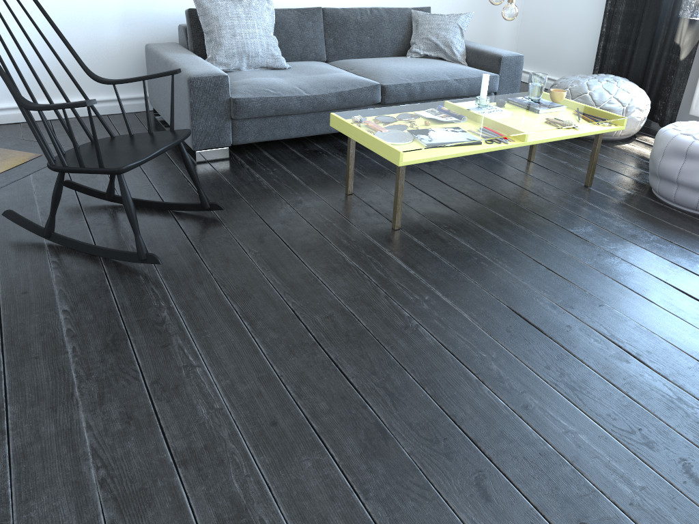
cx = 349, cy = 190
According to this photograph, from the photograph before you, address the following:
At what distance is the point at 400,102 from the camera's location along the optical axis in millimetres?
3776

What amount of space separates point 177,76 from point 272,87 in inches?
20.4

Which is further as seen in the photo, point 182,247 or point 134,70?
point 134,70

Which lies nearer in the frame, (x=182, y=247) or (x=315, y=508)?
(x=315, y=508)

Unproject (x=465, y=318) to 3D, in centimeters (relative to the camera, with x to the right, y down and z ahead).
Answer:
(40, 44, 206)

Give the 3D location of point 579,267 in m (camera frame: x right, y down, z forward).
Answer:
(0.93, 0.31, 2.42)

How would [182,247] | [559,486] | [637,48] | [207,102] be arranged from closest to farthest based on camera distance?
[559,486]
[182,247]
[207,102]
[637,48]

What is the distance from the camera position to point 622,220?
2.87 metres

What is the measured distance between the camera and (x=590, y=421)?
164 centimetres

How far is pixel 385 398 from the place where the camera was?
5.51 feet

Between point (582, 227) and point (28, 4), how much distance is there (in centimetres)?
338

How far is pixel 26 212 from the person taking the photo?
8.68 feet

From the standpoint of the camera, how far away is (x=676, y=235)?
275 centimetres

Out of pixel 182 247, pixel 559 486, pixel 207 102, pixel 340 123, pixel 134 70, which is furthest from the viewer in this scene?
pixel 134 70

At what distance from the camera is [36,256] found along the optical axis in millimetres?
2303

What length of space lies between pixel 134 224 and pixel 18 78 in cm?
214

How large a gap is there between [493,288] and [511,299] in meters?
0.09

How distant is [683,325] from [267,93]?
7.51 ft

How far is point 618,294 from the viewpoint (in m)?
2.25

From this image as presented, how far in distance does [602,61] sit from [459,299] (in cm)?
328

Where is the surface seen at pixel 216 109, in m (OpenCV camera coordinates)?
(-0.71, -0.43, 3.22)

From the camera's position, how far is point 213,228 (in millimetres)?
2591

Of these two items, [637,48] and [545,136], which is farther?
[637,48]
